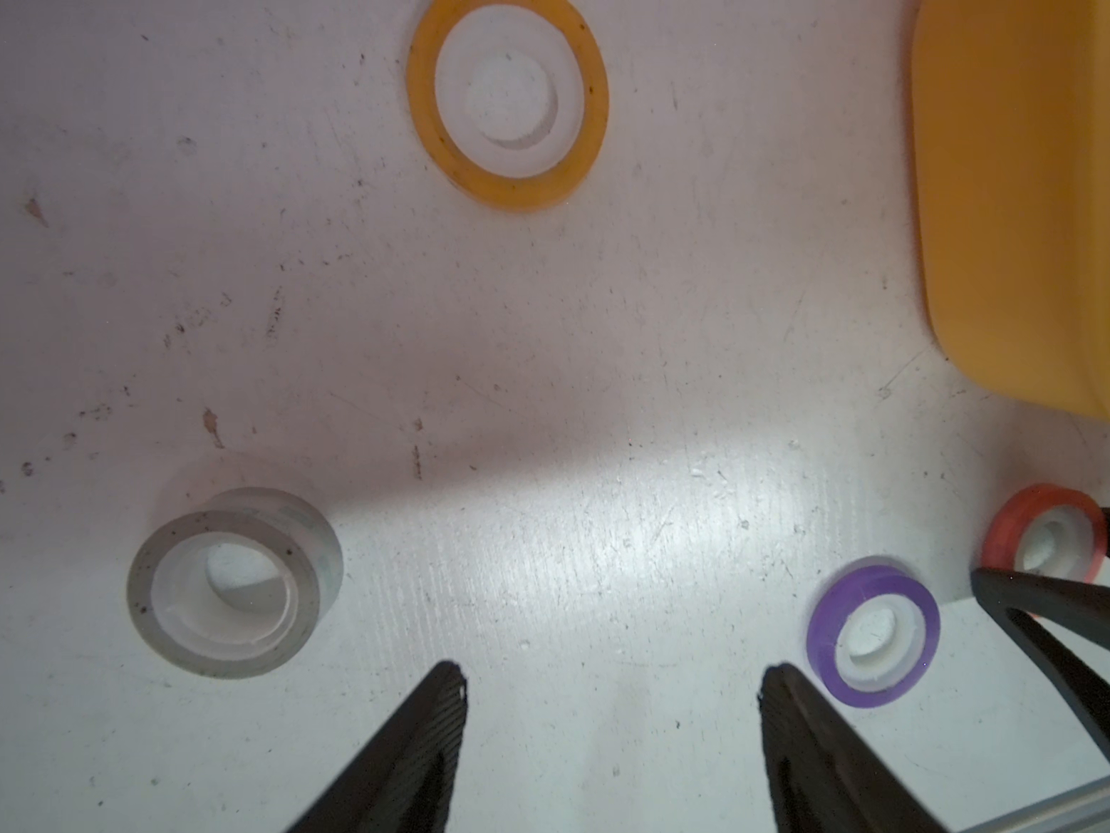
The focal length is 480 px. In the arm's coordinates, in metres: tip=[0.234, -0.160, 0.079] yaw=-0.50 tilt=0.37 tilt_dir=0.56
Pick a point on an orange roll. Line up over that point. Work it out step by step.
Orange roll: at (509, 103)
Spot straight below the gripper: (571, 548)
Error right in the image ≈ -0.017 m
Error up in the image ≈ 0.127 m
Image right, in the arm's axes = (cos(yaw), sin(yaw)) = (cos(-0.50), sin(-0.50)) = (0.878, -0.479)
Image up, in the arm's axes = (-sin(yaw), cos(yaw)) = (0.479, 0.878)
Move = error right × image right + error up × image up = -0.017 × (0.878, -0.479) + 0.127 × (0.479, 0.878) = (0.046, 0.120) m
Goal = tip + move = (0.234, -0.160) + (0.046, 0.120) = (0.280, -0.040) m
Length of the move = √(0.046² + 0.120²) = 0.129 m
Lined up before moving (within 0.02 m)? 0.129 ≥ 0.02, so no
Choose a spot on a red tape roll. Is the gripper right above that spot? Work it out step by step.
Red tape roll: at (1046, 543)
Spot straight below the gripper: (571, 548)
Error right in the image ≈ 0.195 m
Error up in the image ≈ -0.012 m
Image right, in the arm's axes = (cos(yaw), sin(yaw)) = (cos(-0.50), sin(-0.50)) = (0.878, -0.479)
Image up, in the arm's axes = (-sin(yaw), cos(yaw)) = (0.479, 0.878)
Move = error right × image right + error up × image up = 0.195 × (0.878, -0.479) + (-0.012) × (0.479, 0.878) = (0.165, -0.104) m
Goal = tip + move = (0.234, -0.160) + (0.165, -0.104) = (0.399, -0.264) m
Length of the move = √(0.165² + (-0.104)²) = 0.195 m
Lined up (within 0.02 m)? 0.195 ≥ 0.02, so no
